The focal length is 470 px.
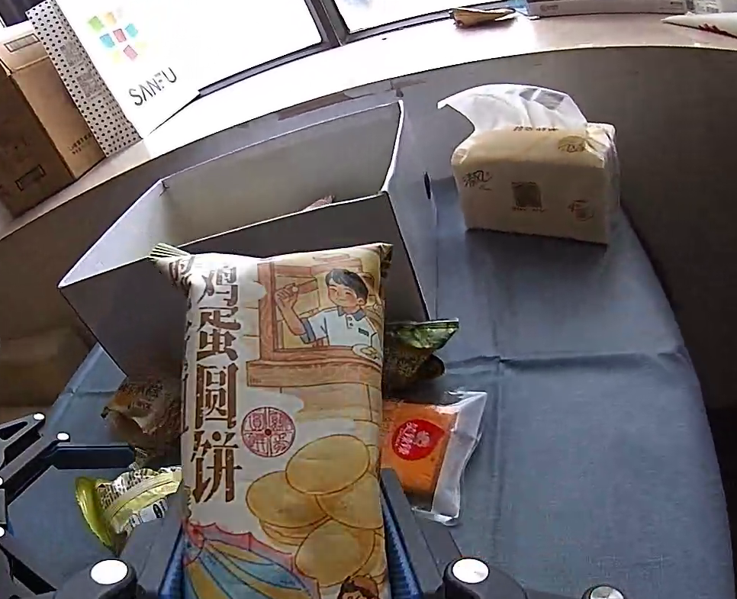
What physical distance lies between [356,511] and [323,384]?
0.089 ft

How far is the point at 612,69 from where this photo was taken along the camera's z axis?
41.5 cm

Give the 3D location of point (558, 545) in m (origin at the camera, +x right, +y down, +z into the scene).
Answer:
(0.098, 0.113, 0.192)

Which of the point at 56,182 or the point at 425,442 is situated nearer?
the point at 425,442

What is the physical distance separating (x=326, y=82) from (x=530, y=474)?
0.533m

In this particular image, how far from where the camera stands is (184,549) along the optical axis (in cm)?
7.9

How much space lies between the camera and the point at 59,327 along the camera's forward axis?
2.843 feet

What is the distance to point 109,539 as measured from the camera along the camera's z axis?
21.0 centimetres

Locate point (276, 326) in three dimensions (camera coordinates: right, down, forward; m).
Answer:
(-0.020, 0.006, 0.101)

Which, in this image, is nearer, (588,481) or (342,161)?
(588,481)

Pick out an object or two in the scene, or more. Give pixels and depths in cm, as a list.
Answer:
- long egg-biscuit bag [287,446]: 8.9 cm
- paper bag [111,56]: 78.9 cm
- white box [249,239]: 28.5 cm
- tissue pack [535,178]: 35.6 cm
- cardboard box [12,133]: 71.6 cm

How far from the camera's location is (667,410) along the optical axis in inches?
8.99

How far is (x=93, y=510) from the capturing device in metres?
0.223

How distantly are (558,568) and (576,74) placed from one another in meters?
0.461

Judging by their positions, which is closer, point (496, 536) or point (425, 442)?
point (496, 536)

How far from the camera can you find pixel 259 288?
105mm

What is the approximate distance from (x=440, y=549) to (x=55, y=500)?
37.1 cm

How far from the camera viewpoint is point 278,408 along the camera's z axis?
0.093m
